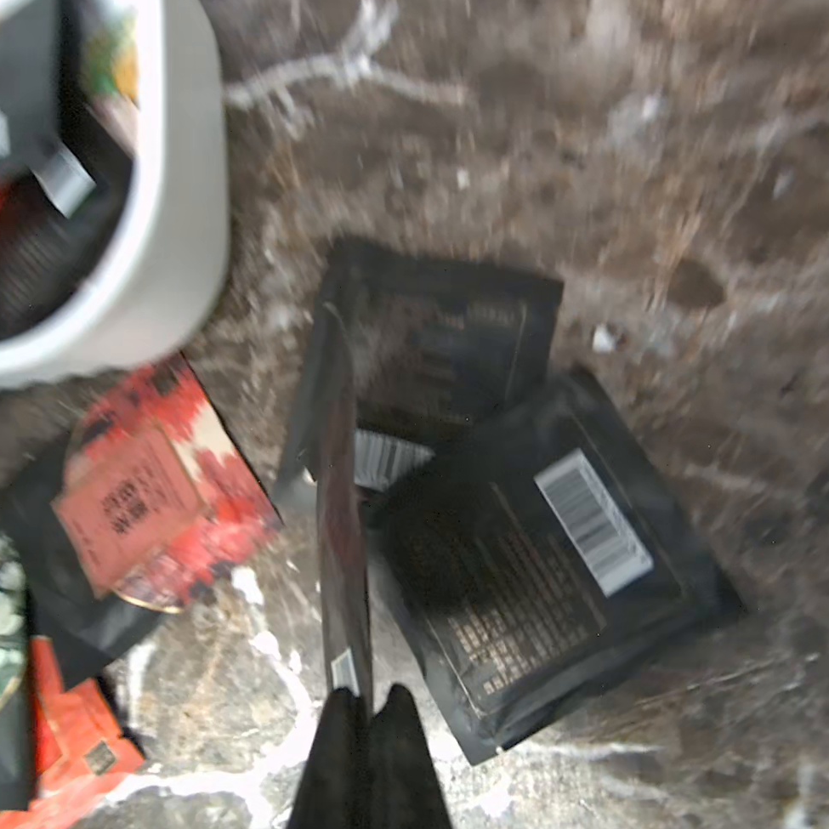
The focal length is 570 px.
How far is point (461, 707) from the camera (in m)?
0.172
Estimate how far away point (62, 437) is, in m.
0.216
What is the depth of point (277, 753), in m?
0.183
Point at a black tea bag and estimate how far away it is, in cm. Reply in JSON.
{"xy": [547, 566], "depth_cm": 17.1}
